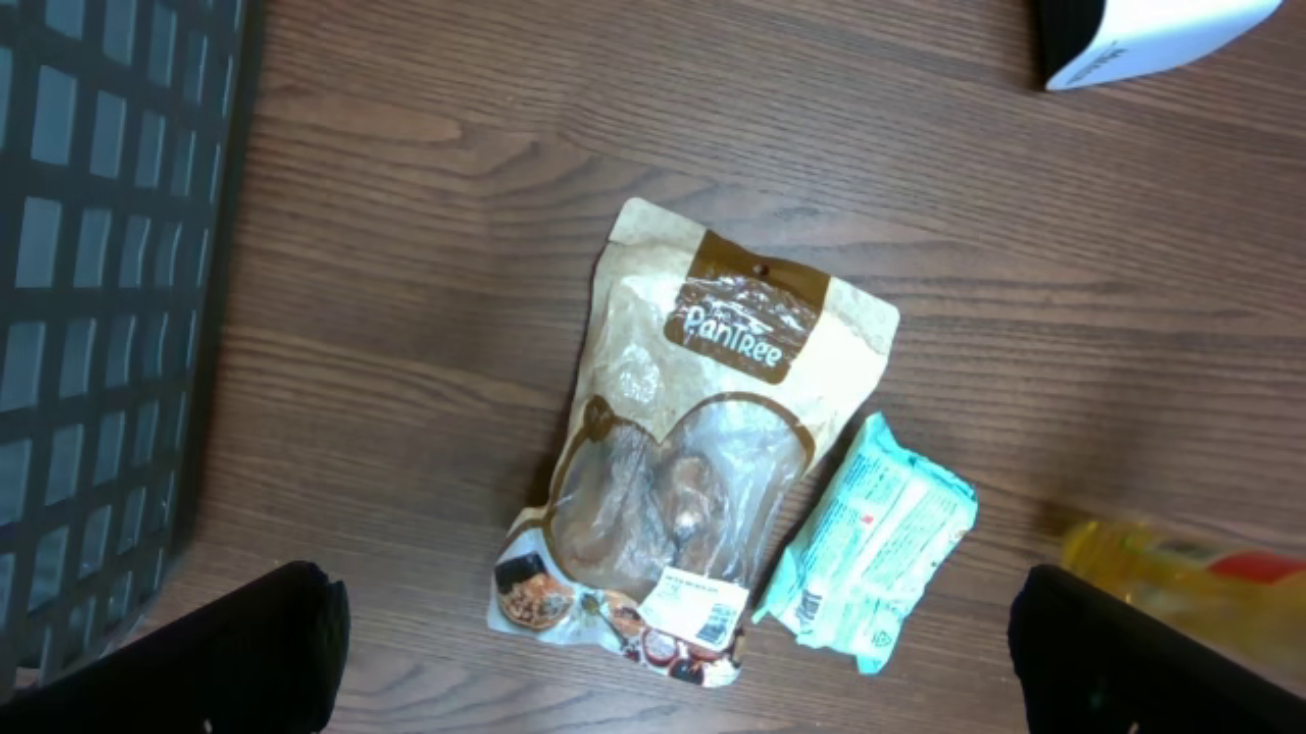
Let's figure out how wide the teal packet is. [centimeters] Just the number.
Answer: 7.2
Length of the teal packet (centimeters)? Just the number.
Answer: 11.6
